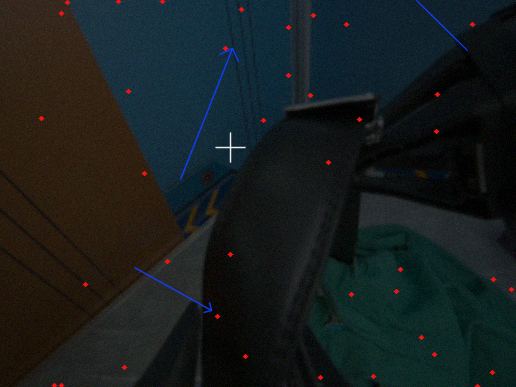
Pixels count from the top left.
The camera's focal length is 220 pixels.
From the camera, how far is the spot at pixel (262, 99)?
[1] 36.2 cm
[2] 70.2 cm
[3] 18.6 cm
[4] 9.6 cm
2
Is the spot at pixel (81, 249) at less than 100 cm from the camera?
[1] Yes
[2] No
1
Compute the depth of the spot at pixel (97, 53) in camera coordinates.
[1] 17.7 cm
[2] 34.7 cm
2
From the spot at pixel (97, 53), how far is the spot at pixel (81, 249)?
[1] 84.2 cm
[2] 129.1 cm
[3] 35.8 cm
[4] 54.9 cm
3
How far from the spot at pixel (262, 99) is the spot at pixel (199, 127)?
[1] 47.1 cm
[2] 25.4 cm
2
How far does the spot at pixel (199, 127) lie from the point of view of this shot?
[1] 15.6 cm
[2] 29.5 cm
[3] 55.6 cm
3
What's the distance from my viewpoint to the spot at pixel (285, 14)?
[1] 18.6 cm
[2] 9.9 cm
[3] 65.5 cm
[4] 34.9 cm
3
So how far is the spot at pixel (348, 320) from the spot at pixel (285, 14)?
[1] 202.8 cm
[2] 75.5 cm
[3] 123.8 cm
2
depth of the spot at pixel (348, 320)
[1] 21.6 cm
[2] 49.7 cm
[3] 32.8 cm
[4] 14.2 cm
3
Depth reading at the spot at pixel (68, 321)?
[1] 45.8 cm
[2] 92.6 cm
1
